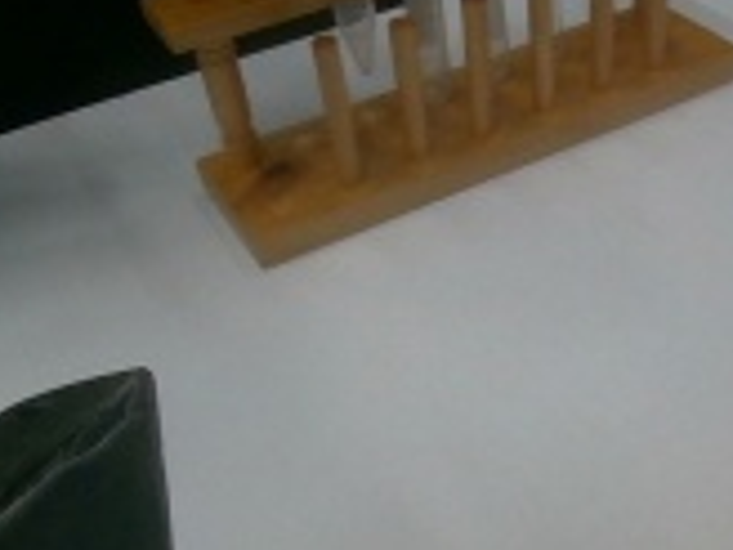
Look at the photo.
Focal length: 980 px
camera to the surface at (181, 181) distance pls Looks like 440 mm.
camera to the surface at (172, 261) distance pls Looks like 395 mm.
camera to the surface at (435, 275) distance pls Looks like 362 mm.
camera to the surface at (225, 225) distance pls Looks like 409 mm.
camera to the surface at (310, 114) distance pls Looks like 462 mm.
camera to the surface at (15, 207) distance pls Looks like 443 mm.
